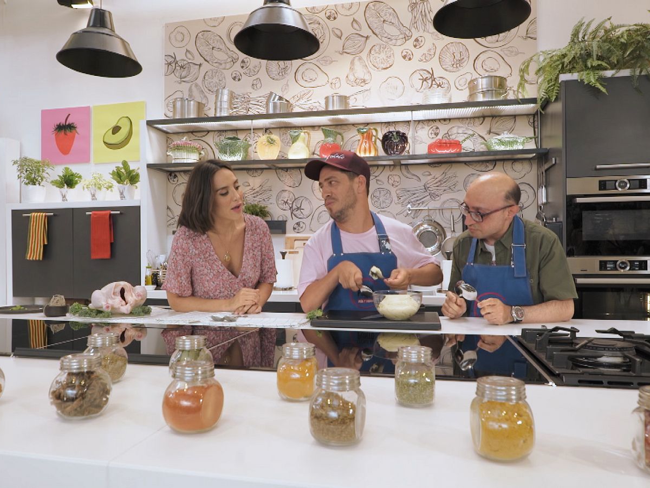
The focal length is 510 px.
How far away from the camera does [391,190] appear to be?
4359 mm

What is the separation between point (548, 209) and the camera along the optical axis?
12.6 feet

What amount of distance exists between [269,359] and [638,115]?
3.15m

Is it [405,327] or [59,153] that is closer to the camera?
[405,327]

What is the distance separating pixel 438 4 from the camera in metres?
4.26

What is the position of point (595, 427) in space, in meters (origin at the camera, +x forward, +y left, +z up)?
(0.87, -0.46, -0.31)

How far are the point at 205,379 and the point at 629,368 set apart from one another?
3.19ft

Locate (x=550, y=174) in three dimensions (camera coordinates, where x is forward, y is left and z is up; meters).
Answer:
(3.79, -1.68, 0.51)

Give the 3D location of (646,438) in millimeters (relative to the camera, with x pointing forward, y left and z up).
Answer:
(703, -444, -268)

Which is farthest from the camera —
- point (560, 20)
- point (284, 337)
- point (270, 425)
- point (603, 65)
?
point (560, 20)

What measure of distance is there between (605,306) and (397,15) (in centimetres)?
282

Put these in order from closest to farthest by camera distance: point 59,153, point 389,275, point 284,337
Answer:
point 284,337, point 389,275, point 59,153

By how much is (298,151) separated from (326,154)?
236mm

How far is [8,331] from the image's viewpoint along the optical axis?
1844 millimetres

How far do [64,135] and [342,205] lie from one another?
364 centimetres

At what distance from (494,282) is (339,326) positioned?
0.82 meters

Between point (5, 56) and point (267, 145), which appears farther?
point (5, 56)

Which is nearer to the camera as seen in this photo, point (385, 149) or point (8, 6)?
point (385, 149)

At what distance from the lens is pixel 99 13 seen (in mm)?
2457

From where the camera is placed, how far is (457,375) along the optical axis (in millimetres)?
1179

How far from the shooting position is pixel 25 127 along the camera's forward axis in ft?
16.7

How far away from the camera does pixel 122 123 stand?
4820mm

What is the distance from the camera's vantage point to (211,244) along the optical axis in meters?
2.69
